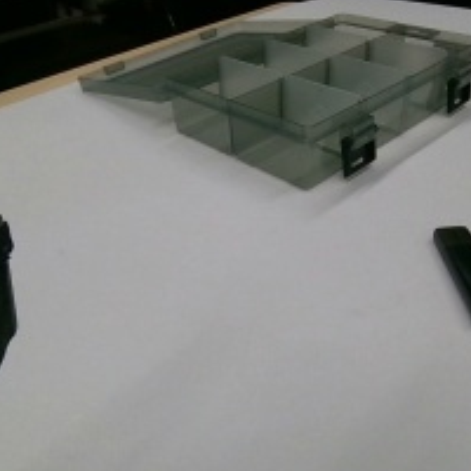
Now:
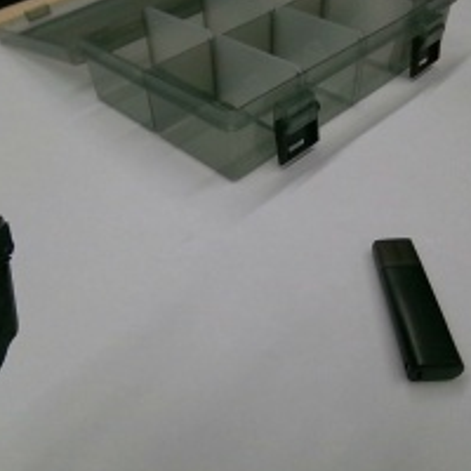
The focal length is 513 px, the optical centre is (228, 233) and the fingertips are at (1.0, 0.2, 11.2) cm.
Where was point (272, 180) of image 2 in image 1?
[338, 189]
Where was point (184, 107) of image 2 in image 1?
[266, 127]
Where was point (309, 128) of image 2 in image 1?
[369, 147]
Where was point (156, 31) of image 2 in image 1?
[229, 75]
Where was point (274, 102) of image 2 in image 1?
[341, 123]
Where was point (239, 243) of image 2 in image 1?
[316, 235]
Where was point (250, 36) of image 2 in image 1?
[312, 77]
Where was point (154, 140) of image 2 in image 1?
[231, 161]
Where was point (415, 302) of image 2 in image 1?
out of view
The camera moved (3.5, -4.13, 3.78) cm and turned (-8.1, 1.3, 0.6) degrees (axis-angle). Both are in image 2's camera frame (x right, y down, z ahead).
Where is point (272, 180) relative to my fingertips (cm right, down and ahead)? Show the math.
In image 1: (338, 189)
Lens distortion: small
Corrected for the turn = (338, 189) rotated by (8.1, -1.3, -0.6) degrees = (327, 114)
Shift in y = 114 - 180 = -66 px
Pixels from centre = 114 - 233 = -119 px
Depth = (focal length * move down - pixels from centre * move ahead) / shift = (513 * (-4.13) - (-119) * 3.78) / (-66) = (-2118.69 - (-449.82)) / (-66) = -1668.87 / (-66) = 25.3 cm
Right of the camera = (x - centre x) * depth / focal length = (272 - 228) * 25.3 / 513 = 2.2 cm
Down from the camera = (y - centre y) * depth / focal length = (180 - 233) * 25.3 / 513 = -2.6 cm
From the fingertips = (right, down, depth) - fingertips = (2.2, -2.6, 25.3) - (1.0, 0.2, 11.2) = (1.2, -2.8, 14.1) cm
Is that point where the fingertips would close? no
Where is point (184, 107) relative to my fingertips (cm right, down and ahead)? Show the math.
In image 1: (266, 127)
Lens distortion: small
Corrected for the turn = (266, 127) rotated by (8.1, -1.3, -0.6) degrees = (254, 48)
Shift in x = 254 - 184 = 70 px
Pixels from centre = 254 - 228 = 26 px
Depth = (focal length * move right - pixels from centre * move ahead) / shift = (513 * 3.5 - 26 * 3.78) / 70 = (1795.5 - 98.28) / 70 = 1697.22 / 70 = 24.2 cm
Right of the camera = (x - centre x) * depth / focal length = (184 - 228) * 24.2 / 513 = -2.1 cm
Down from the camera = (y - centre y) * depth / focal length = (107 - 233) * 24.2 / 513 = -5.9 cm
From the fingertips = (right, down, depth) - fingertips = (-2.1, -5.9, 24.2) - (1.0, 0.2, 11.2) = (-3.1, -6.1, 13.0) cm
Is that point where the fingertips would close? no
